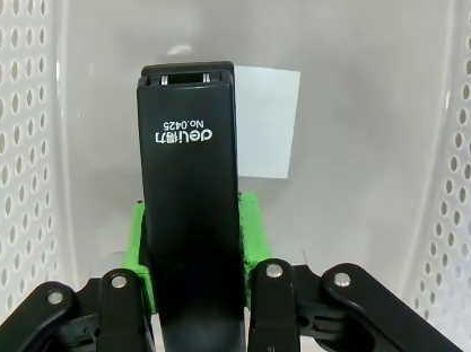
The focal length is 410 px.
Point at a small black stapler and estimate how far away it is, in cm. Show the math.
Position in the image: (189, 185)
Opposite edges: (144, 221), (240, 216)
Span in the image = √((240 - 144)² + (221 - 216)²) = 96 px
True span ≈ 2.8 cm
Depth = focal length × true span / span in the image = 410 × 2.8 / 96 = 12.0 cm
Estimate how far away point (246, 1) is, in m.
0.167
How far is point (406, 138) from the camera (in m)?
0.188
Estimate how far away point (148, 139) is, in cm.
11.1
